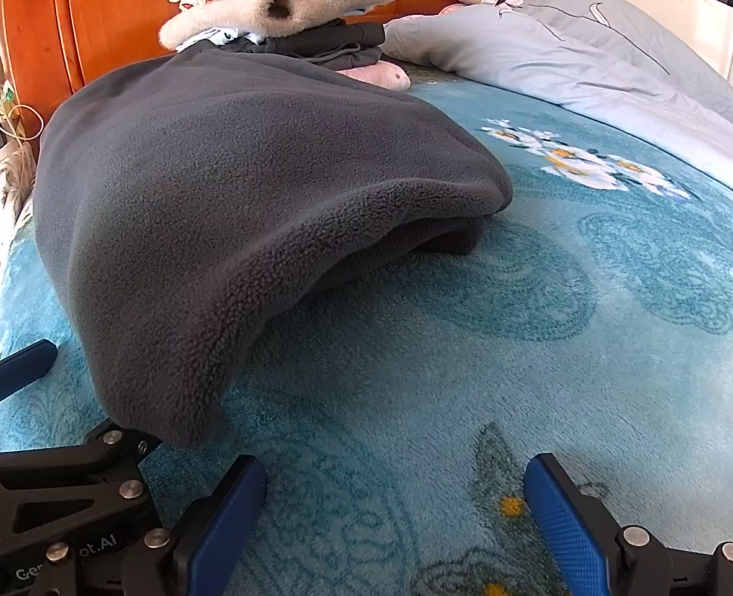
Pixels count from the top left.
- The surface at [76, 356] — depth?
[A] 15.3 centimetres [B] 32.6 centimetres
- A
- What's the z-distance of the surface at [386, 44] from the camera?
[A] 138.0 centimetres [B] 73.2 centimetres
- B
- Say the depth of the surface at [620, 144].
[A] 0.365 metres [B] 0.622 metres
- A
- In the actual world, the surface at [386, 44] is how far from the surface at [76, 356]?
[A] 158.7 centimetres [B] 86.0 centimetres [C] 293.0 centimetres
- B
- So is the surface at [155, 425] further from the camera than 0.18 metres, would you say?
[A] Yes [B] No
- B
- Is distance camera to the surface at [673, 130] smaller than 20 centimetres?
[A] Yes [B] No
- B
